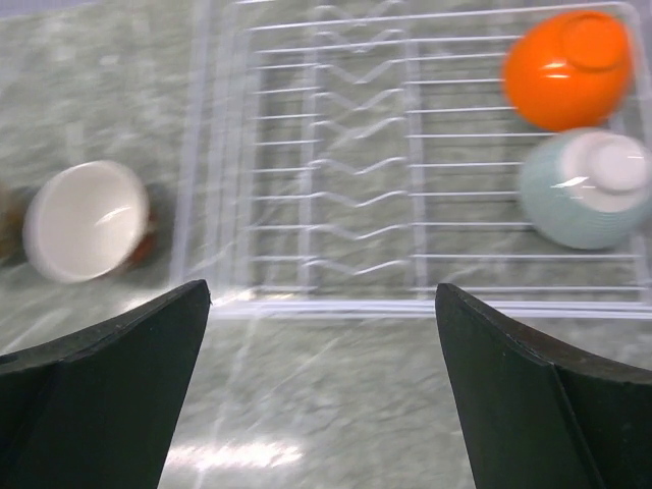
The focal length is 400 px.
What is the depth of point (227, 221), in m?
0.425
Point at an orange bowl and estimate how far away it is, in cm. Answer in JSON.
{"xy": [569, 69], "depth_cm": 34.0}
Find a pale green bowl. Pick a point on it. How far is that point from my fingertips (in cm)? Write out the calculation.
Where the fingertips would meet: pixel (319, 292), depth ≈ 14.9 cm
Pale green bowl: pixel (591, 187), depth ≈ 31.7 cm
Forward = object depth - fingertip depth = 31.7 - 14.9 = 16.8 cm
Right of the fingertips ≈ 21.1 cm
Down from the fingertips ≈ -6.2 cm
Straight-line distance = √(forward² + right² + down²) = √(16.8² + 21.1² + (-6.2)²) = 27.7 cm
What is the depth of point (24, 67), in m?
0.499
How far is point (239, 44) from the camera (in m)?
0.468
